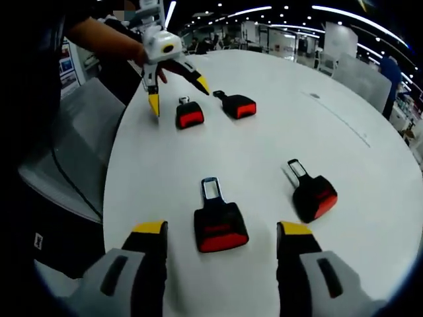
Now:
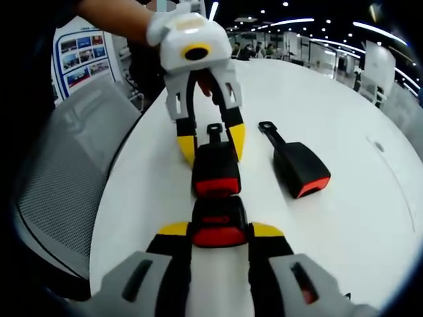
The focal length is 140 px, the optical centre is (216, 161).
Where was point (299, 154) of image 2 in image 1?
[235, 98]
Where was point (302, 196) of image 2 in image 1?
[241, 117]
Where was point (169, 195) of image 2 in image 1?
[163, 134]
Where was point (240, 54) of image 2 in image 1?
[198, 48]
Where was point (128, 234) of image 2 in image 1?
[138, 162]
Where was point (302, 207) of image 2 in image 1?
[243, 123]
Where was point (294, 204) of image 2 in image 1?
[237, 122]
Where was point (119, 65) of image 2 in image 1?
[85, 75]
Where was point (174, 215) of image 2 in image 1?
[168, 141]
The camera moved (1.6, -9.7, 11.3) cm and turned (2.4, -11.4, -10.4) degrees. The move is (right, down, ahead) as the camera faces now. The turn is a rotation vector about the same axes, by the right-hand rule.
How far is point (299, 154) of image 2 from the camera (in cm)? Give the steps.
Same point in image 1: (235, 98)
Lens distortion: too large to triangulate
Depth: about 14.3 cm
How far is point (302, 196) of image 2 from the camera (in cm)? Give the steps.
Same point in image 1: (241, 117)
Lens distortion: too large to triangulate
Depth: about 13.2 cm
